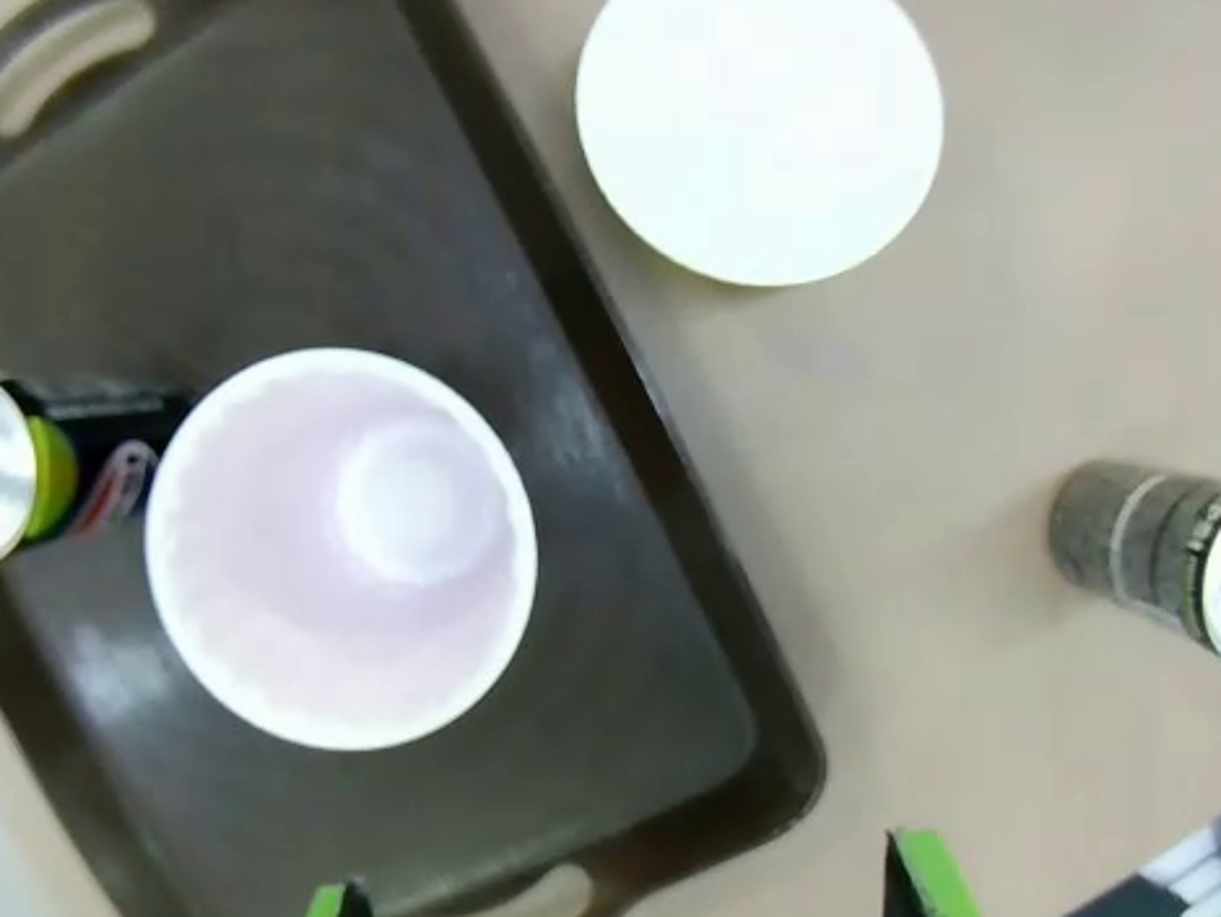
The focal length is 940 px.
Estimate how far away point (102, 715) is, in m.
0.345
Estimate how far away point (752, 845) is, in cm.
32.2
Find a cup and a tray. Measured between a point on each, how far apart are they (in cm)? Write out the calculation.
Cup: at (339, 515), depth ≈ 32.6 cm
Tray: at (276, 159), depth ≈ 31.1 cm
Offset across the image ≈ 13.0 cm
Depth offset = 32.6 − 31.1 = 1.5 cm
Total distance = √(offset across the image² + depth offset²) = √(13.0² + 1.5²) = 13.1 cm
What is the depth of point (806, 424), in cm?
32.4
